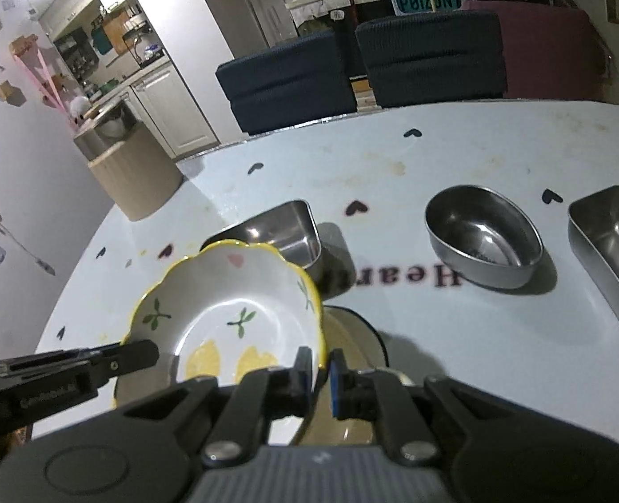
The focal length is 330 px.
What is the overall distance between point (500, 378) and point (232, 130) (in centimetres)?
246.1

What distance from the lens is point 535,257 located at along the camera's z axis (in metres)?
0.230

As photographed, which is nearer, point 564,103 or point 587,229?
point 587,229

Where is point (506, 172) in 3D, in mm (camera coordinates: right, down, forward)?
(245, -105, 354)

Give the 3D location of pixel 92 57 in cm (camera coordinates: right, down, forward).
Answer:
(-216.8, -199.3, 234.1)

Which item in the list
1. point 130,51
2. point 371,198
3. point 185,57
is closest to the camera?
point 371,198

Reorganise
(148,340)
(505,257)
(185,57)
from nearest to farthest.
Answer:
(148,340)
(505,257)
(185,57)

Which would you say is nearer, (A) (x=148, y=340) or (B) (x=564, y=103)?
(A) (x=148, y=340)

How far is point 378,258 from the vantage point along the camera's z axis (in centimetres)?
33.7

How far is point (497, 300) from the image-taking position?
0.259m

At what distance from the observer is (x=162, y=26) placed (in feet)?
5.539

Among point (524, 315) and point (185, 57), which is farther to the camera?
point (185, 57)

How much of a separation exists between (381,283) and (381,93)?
724 millimetres

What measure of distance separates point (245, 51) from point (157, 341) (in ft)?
7.555

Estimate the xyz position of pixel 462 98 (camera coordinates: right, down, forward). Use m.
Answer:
(0.424, -0.444, 0.795)

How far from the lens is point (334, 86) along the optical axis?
2.838 feet

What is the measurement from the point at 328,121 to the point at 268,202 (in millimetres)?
221

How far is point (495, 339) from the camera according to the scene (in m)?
0.238

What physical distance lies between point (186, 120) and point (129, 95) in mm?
572

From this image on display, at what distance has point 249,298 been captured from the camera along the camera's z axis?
206mm

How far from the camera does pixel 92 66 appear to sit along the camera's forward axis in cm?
242.4

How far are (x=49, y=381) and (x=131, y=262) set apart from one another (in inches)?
17.25

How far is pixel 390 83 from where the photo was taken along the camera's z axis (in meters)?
0.816
